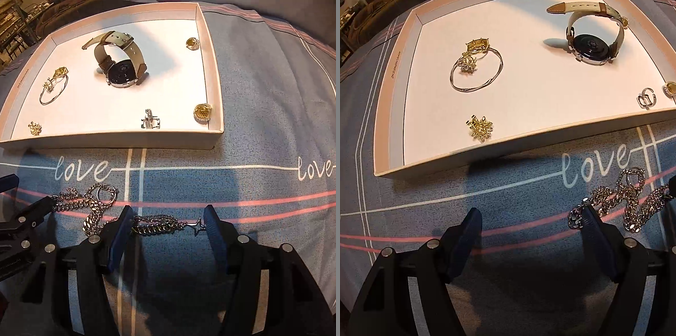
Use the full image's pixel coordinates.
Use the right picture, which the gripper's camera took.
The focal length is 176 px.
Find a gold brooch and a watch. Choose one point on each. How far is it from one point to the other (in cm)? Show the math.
Gold brooch: at (480, 127), depth ≈ 12.8 cm
Watch: at (592, 47), depth ≈ 13.4 cm
Offset in the image plane ≈ 12.8 cm
Depth offset = 13.4 - 12.8 = 0.6 cm
Total distance = sqrt(offset in the image plane^2 + depth offset^2) = sqrt(12.8^2 + 0.6^2) = 12.8 cm
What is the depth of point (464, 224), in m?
0.09
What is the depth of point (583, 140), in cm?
13.1
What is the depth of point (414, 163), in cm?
9.2
